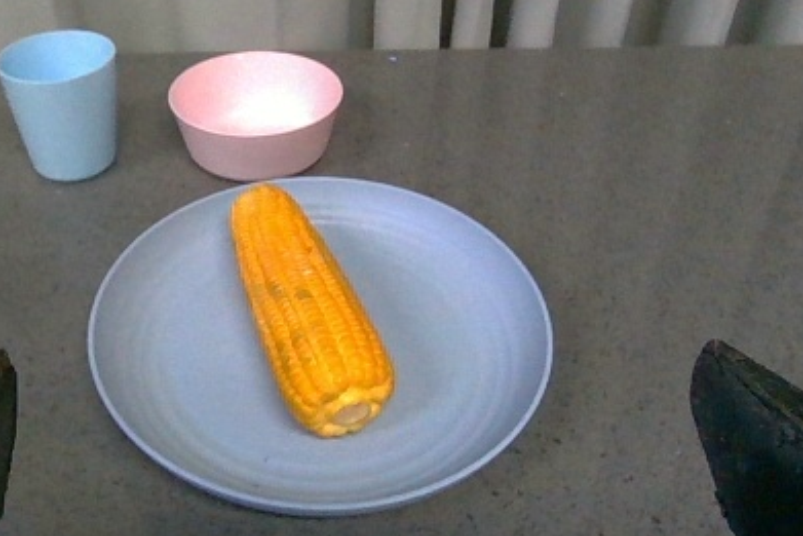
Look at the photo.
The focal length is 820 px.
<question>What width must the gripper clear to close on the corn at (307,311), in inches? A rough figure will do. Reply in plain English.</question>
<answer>To grasp the corn at (307,311), the gripper must open about 2 inches.</answer>
